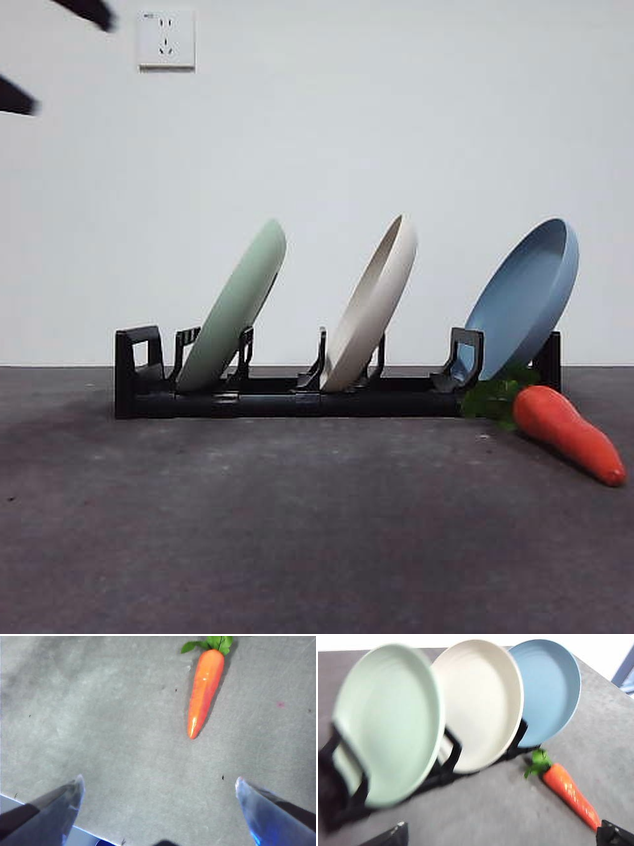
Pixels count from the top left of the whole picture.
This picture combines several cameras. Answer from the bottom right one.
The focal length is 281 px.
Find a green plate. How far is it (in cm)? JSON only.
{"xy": [388, 724], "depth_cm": 38.3}
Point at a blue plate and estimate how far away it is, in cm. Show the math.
Position in the image: (550, 686)
Endpoints: (542, 639), (552, 736)
Apparent size = sqrt((552 - 542)^2 + (736 - 639)^2) = 98 px
Real size ≈ 18.0 cm
Depth = focal length * real size / apparent size = 281 * 18.0 / 98 = 51.6 cm
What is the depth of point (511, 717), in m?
0.401
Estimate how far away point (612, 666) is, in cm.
145.3
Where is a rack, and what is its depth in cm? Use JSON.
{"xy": [338, 805], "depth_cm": 35.2}
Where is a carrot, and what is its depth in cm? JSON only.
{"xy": [570, 794], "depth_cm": 48.8}
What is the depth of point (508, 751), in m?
0.522
